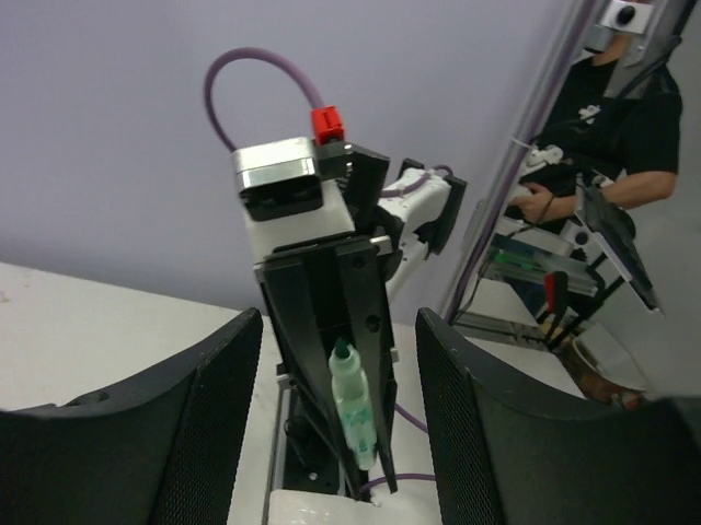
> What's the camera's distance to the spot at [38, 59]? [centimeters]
It's roughly 62.8 centimeters from the lens.
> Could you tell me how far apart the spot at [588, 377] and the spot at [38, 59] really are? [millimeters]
I get 2693 millimeters.
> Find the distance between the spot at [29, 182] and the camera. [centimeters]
Somewhere near 70.6 centimeters.
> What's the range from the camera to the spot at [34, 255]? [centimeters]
The depth is 76.4 centimeters.
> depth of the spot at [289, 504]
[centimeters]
49.1 centimeters.
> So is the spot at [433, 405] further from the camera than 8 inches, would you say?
No
